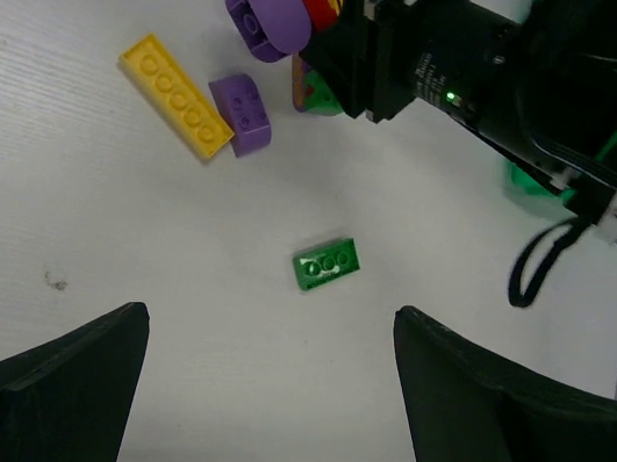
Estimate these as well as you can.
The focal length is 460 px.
Input: What is the lateral distance, with direction, from the gripper tips to the green brick at (331,261)?
Output: Right 4.7 cm.
Input: Would a 9 cm advance of the TCP along its approach vector fall short of the green brick at (331,261)?
Output: Yep.
Input: Are the gripper and the purple brick at (236,95) aligned to within 4 cm?
Output: Nope.
Input: Quick one: is the yellow lego at (148,63) leftward of the tool tip?
Output: Yep.
Input: How far ahead of the fingertips, along the gripper's axis, is the purple brick at (236,95)?
Output: Approximately 24.2 cm.
Input: Tell me whether the jaws would still fall short of the yellow lego at (148,63) once pushed 30 cm along their axis.
Output: Nope.
